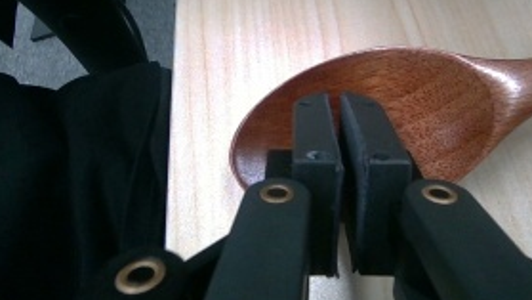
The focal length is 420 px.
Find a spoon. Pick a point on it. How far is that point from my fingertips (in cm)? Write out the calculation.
Where the fingertips would meet: pixel (323, 119), depth ≈ 11.2 cm
Spoon: pixel (458, 100), depth ≈ 8.6 cm
Forward = object depth - fingertip depth = 8.6 - 11.2 = -2.6 cm
Right of the fingertips ≈ 2.6 cm
Down from the fingertips ≈ -0.6 cm
Total distance = √(forward² + right² + down²) = √((-2.6)² + 2.6² + (-0.6)²) = 3.7 cm
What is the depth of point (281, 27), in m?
0.146
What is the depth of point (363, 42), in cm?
13.4
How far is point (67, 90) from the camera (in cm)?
31.0
